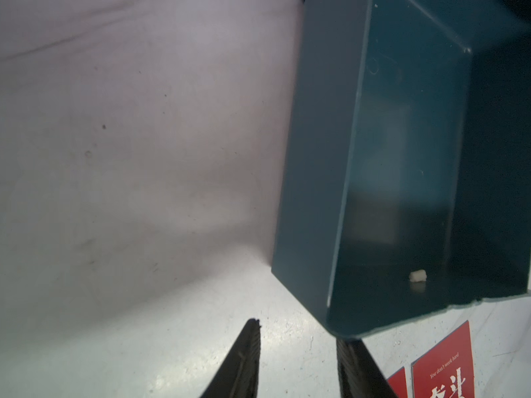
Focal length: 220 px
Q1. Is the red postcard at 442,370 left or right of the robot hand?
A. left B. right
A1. B. right

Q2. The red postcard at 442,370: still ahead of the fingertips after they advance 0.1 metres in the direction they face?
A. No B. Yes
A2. A. No

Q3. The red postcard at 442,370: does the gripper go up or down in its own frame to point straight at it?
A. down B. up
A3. A. down

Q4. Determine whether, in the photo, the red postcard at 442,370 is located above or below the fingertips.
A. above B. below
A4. B. below

